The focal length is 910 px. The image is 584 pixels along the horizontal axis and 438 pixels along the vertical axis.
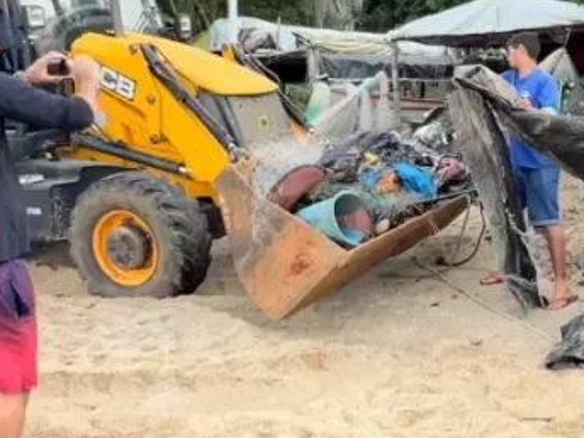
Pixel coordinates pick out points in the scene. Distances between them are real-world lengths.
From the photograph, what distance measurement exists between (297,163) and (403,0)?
2669 centimetres

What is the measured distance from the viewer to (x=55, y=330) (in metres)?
5.56

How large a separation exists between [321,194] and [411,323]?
95cm

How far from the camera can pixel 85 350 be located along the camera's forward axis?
520 centimetres

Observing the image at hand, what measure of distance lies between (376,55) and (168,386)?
13.3 metres

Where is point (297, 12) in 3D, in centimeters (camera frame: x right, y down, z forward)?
(21, -721, 3162)

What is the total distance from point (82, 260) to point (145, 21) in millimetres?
2166

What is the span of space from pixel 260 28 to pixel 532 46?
41.6ft

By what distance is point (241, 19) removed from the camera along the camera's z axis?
18.2m

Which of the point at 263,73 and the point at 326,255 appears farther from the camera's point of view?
the point at 263,73

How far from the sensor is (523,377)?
429 cm

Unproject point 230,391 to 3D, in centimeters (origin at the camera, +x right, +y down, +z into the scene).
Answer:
(-29, 83, 453)

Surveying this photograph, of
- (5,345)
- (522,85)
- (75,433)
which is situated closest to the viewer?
(5,345)

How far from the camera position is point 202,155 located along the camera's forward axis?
613 cm

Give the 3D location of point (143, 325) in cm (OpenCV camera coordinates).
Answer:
(-87, 62, 555)

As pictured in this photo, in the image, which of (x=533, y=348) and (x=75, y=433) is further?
(x=533, y=348)

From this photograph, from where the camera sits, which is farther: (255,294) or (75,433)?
(255,294)

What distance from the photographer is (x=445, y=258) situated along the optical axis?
673 centimetres

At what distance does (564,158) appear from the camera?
511cm

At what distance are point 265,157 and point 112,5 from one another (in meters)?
1.53

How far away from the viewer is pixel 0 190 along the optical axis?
9.76ft

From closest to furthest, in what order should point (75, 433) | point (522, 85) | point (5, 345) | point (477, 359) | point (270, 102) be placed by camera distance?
point (5, 345) < point (75, 433) < point (477, 359) < point (522, 85) < point (270, 102)

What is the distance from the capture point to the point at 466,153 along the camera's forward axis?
17.7 feet
